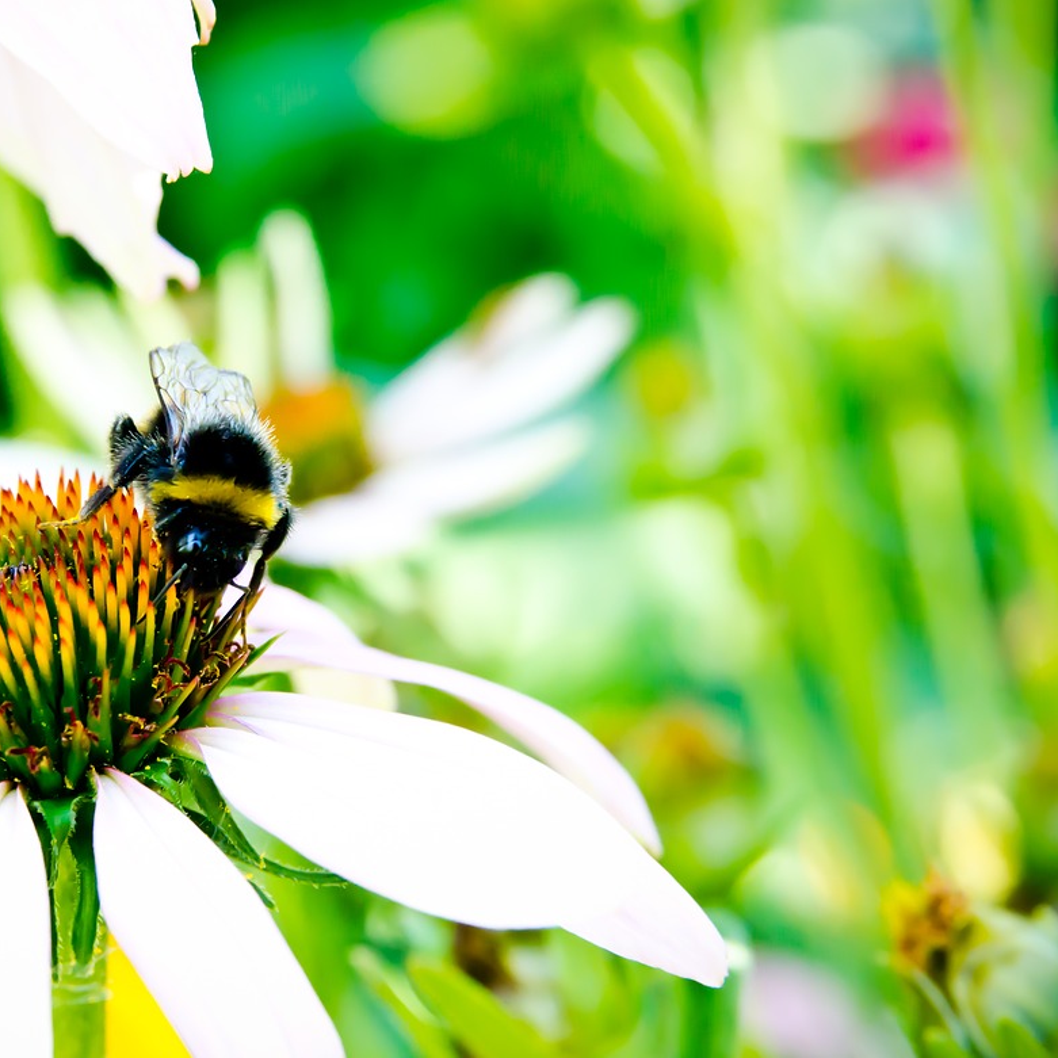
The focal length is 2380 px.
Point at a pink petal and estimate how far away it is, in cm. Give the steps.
Position in the image: (450, 828)
Edge pixels: (184, 734), (725, 947)
Apparent span = sqrt((725 - 184)**2 + (947 - 734)**2) = 581 px
Physical span ~ 3.2 cm
Depth = focal length * physical span / apparent span = 2380 * 3.2 / 581 = 13.1 cm
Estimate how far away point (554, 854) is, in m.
0.127
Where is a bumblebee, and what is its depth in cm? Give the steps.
Position in the image: (202, 470)
Edge pixels: (167, 348), (233, 579)
Apparent span = sqrt((233 - 167)**2 + (579 - 348)**2) = 240 px
Physical span ~ 1.7 cm
Depth = focal length * physical span / apparent span = 2380 * 1.7 / 240 = 16.9 cm
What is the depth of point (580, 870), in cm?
12.6
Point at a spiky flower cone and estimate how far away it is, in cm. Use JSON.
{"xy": [30, 642], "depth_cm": 15.7}
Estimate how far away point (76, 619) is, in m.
0.160
